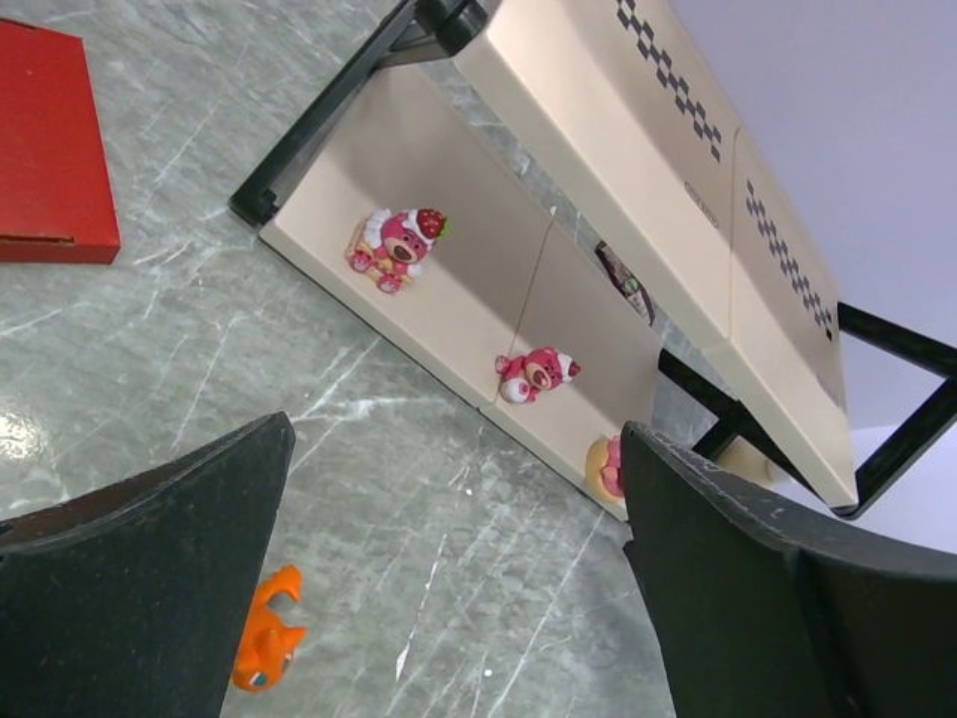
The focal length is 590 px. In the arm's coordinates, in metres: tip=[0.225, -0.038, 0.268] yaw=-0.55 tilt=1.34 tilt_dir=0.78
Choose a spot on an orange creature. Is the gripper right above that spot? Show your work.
Orange creature: pixel (266, 643)
Where the gripper would land: (134, 508)
Error right in the image ~ 0.059 m
Error up in the image ~ -0.067 m
Image right, in the arm's axes = (cos(yaw), sin(yaw)) = (cos(-0.55), sin(-0.55)) = (0.853, -0.523)
Image up, in the arm's axes = (-sin(yaw), cos(yaw)) = (0.523, 0.853)
Move = error right * image right + error up * image up = 0.059 * (0.853, -0.523) + (-0.067) * (0.523, 0.853) = (0.015, -0.088) m
Target = tip + move = (0.225, -0.038) + (0.015, -0.088) = (0.240, -0.126) m
Length of the move = sqrt(0.015**2 + (-0.088)**2) = 0.089 m
Lined up (within 0.02 m)? 0.089 >= 0.02, so no
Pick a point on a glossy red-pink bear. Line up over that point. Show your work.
Glossy red-pink bear: pixel (530, 374)
Where the gripper would land: (134, 508)
Error right in the image ~ 0.258 m
Error up in the image ~ 0.128 m
Image right, in the arm's axes = (cos(yaw), sin(yaw)) = (cos(-0.55), sin(-0.55)) = (0.853, -0.523)
Image up, in the arm's axes = (-sin(yaw), cos(yaw)) = (0.523, 0.853)
Move = error right * image right + error up * image up = 0.258 * (0.853, -0.523) + 0.128 * (0.523, 0.853) = (0.287, -0.026) m
Target = tip + move = (0.225, -0.038) + (0.287, -0.026) = (0.512, -0.064) m
Length of the move = sqrt(0.287**2 + (-0.026)**2) = 0.288 m
Lined up before moving (within 0.02 m)? 0.288 >= 0.02, so no
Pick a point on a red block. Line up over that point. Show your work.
Red block: pixel (57, 216)
Where the gripper would land: (134, 508)
Error right in the image ~ -0.074 m
Error up in the image ~ 0.141 m
Image right, in the arm's axes = (cos(yaw), sin(yaw)) = (cos(-0.55), sin(-0.55)) = (0.853, -0.523)
Image up, in the arm's axes = (-sin(yaw), cos(yaw)) = (0.523, 0.853)
Move = error right * image right + error up * image up = -0.074 * (0.853, -0.523) + 0.141 * (0.523, 0.853) = (0.011, 0.159) m
Target = tip + move = (0.225, -0.038) + (0.011, 0.159) = (0.236, 0.121) m
Length of the move = sqrt(0.011**2 + 0.159**2) = 0.159 m
Lined up before moving (within 0.02 m)? 0.159 >= 0.02, so no
